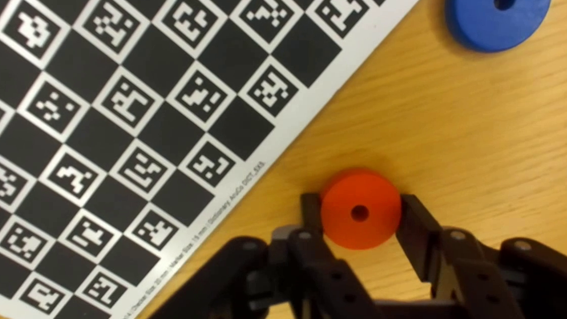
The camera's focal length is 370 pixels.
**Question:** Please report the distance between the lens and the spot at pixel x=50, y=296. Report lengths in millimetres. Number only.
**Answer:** 172

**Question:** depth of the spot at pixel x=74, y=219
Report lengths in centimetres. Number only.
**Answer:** 16.1

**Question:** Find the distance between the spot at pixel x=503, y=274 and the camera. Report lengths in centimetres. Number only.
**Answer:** 11.3

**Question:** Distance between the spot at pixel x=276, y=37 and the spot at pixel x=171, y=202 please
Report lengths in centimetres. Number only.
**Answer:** 8.1

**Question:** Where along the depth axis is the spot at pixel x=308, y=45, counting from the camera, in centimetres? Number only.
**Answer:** 14.3

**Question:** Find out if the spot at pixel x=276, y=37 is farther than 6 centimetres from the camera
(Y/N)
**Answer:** Y

